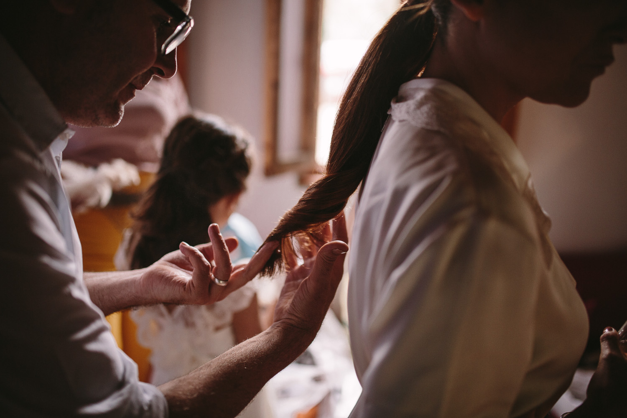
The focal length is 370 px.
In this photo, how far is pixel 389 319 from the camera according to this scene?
1.45ft

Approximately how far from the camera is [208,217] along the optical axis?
1017 mm

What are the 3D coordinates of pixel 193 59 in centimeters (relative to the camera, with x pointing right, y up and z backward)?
(-82, 102, -254)

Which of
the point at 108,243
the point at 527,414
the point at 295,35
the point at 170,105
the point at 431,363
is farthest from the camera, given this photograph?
the point at 295,35

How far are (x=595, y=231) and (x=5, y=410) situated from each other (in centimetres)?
127

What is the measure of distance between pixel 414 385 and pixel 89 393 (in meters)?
0.41

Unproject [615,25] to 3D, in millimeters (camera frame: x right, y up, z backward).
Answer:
(367, 223, -450)

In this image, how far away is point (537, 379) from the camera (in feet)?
1.65

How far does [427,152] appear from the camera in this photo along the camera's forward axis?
0.46m

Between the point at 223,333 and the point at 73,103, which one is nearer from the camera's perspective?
the point at 73,103

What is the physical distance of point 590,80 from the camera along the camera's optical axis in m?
0.48

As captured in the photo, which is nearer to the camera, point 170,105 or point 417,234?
point 417,234

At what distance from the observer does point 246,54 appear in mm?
2570

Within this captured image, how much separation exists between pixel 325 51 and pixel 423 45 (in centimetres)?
244

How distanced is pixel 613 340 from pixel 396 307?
1.38 ft

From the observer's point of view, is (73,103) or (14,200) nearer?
(14,200)

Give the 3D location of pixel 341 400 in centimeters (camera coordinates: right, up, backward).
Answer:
(13, -89, -173)

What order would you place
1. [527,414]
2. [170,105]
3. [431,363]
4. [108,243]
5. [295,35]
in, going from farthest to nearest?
[295,35] → [170,105] → [108,243] → [527,414] → [431,363]

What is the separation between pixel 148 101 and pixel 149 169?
0.38 m

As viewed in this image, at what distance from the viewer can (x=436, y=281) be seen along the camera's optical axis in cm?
41

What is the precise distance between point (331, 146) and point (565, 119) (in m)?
0.83

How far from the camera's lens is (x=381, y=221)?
0.48 metres

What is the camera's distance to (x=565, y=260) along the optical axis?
108 centimetres
